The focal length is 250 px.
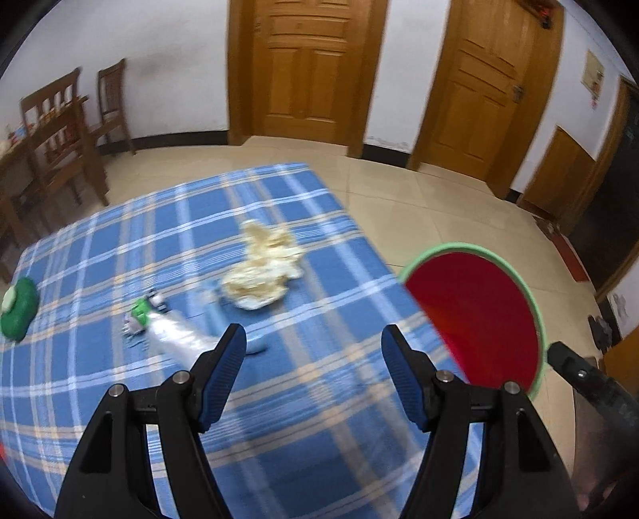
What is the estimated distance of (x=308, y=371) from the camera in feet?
0.552

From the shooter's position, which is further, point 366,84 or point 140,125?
point 140,125

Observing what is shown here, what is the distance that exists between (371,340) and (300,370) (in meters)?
0.061

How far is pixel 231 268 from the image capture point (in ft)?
0.731

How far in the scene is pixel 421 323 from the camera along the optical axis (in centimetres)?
20.2

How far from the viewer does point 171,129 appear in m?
1.530

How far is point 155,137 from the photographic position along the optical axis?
61.22 inches

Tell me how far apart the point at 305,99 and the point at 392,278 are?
1.795 m

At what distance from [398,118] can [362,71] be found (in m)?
0.401

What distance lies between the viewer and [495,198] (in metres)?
1.633

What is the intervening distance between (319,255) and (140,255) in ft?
0.653

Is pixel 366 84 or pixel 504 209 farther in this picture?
pixel 504 209

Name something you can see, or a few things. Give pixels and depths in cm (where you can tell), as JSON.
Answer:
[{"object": "small light-blue scrap", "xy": [217, 315], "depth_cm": 17.4}, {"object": "blue plaid tablecloth", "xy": [120, 247], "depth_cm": 22.4}, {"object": "bin", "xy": [533, 309]}, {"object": "green label", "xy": [140, 311], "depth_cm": 16.4}, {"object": "crumpled yellow-white paper wad", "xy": [262, 270], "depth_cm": 18.5}]

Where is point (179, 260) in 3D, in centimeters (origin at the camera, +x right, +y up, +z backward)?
(-13.9, 0.4, -22.2)

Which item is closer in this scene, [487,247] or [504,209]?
[487,247]

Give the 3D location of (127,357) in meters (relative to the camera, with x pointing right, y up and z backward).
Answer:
(-0.160, -0.079, -0.151)

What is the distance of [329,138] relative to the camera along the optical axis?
5.719 ft

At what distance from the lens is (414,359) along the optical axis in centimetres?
8.6
